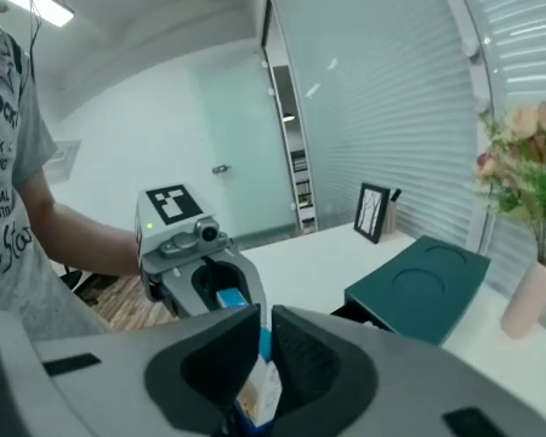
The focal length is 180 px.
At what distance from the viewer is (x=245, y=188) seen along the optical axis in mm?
2241

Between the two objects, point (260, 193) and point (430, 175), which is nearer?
point (430, 175)

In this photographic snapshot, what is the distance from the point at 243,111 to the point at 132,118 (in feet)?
4.82

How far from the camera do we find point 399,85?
36.9 cm

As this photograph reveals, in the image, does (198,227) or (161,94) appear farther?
(161,94)

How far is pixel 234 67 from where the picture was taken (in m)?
1.82

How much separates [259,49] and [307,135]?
1.67 m

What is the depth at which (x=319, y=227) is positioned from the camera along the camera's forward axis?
147.0cm

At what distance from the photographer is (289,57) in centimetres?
106.7

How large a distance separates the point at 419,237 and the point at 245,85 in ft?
7.64

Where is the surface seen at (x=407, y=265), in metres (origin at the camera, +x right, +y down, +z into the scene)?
(0.236, 0.083, 0.277)

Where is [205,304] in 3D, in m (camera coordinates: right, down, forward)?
(-0.058, 0.075, 0.146)

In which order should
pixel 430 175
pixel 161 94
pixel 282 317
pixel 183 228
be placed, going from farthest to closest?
pixel 161 94 > pixel 430 175 > pixel 183 228 > pixel 282 317

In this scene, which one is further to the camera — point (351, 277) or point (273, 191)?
point (273, 191)

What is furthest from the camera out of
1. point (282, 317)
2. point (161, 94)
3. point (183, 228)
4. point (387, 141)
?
point (161, 94)

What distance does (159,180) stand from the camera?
208.7 cm

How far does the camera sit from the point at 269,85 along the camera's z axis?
1934 millimetres

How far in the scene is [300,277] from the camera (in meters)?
0.43

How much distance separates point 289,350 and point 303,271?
37.4cm

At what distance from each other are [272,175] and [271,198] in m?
0.29

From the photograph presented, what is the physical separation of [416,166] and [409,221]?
16.9 cm

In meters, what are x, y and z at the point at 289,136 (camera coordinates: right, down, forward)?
(0.209, -1.028, 2.169)

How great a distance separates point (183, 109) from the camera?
1895mm
